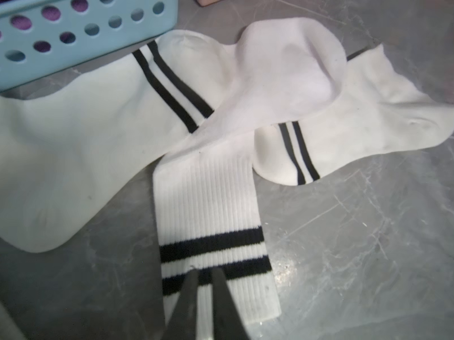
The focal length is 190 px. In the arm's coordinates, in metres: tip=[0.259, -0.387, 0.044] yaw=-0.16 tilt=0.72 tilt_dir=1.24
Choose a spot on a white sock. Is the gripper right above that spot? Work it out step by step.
White sock: at (382, 117)
Going straight down, the gripper lands at: (202, 266)
Gap right in the image ≈ 0.150 m
Gap up in the image ≈ 0.104 m
Image right, in the arm's axes = (cos(yaw), sin(yaw)) = (cos(-0.16), sin(-0.16)) = (0.987, -0.159)
Image up, in the arm's axes = (-sin(yaw), cos(yaw)) = (0.159, 0.987)
Move = gap right × image right + gap up × image up = 0.150 × (0.987, -0.159) + 0.104 × (0.159, 0.987) = (0.165, 0.079) m
Goal = tip + move = (0.259, -0.387) + (0.165, 0.079) = (0.424, -0.308) m
Length of the move = √(0.165² + 0.079²) = 0.183 m
Lined up (within 0.02 m)? 0.183 ≥ 0.02, so no
